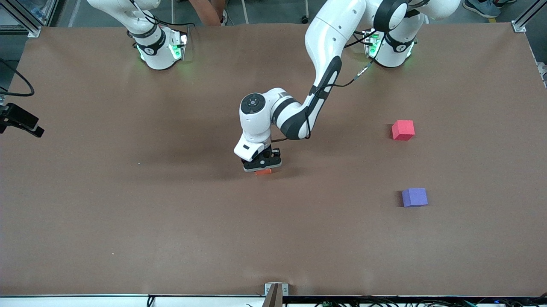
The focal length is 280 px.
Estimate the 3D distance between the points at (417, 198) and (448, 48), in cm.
78.3
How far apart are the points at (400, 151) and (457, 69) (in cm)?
51.3
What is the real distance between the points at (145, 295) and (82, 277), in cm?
23.5
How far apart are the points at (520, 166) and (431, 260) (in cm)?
53.4
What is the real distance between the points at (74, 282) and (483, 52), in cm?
193.0
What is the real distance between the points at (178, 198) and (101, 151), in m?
0.392
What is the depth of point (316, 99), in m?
0.759
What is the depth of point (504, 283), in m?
0.953
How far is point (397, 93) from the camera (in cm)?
122.6
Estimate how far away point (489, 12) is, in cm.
241.7
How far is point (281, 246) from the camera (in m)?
1.012
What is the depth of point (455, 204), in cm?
105.3
